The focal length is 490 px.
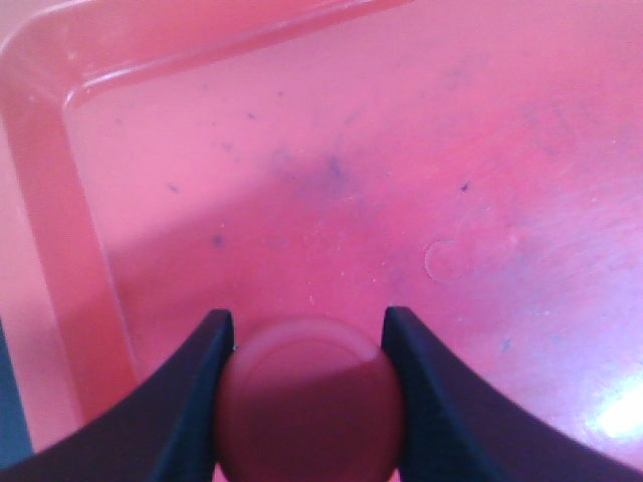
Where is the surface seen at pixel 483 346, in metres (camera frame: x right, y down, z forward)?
(0.064, 0.047, 0.182)

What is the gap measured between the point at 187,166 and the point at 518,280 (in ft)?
0.441

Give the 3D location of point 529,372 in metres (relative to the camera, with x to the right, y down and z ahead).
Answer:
(0.080, 0.055, 0.181)

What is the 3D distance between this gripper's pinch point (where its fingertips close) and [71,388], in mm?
77

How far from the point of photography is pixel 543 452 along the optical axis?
6.5cm

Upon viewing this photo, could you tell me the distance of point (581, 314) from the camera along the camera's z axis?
186 millimetres

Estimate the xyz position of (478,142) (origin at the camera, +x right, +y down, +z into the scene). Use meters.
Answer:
(0.068, -0.031, 0.200)

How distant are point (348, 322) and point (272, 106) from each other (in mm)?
117

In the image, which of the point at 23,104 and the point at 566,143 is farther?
the point at 566,143

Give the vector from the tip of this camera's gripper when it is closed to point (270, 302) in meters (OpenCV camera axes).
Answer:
(-0.015, 0.001, 0.062)

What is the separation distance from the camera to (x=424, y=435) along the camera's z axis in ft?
0.226

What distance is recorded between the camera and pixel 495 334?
0.183 metres

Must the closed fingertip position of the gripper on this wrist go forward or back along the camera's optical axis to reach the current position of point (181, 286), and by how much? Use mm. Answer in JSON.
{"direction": "forward", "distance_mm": 62}

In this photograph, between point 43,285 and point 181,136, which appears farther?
point 181,136

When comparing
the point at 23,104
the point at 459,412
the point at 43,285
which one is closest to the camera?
the point at 459,412

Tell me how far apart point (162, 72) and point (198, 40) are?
0.019 meters

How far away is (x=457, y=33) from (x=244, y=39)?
0.089m

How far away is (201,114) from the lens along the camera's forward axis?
19.7 centimetres

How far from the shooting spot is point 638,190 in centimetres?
19.8

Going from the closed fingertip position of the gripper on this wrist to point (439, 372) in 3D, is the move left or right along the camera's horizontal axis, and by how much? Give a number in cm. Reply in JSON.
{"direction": "right", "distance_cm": 2.2}

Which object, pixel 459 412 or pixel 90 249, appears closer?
pixel 459 412

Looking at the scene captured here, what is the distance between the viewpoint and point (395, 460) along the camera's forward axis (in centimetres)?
9.6

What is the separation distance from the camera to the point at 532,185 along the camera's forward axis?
19.7cm

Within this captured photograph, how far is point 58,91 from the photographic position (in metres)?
0.184

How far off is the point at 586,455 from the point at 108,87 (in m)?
0.192

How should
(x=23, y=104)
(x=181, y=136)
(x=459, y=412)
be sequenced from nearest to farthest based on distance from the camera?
(x=459, y=412) → (x=23, y=104) → (x=181, y=136)
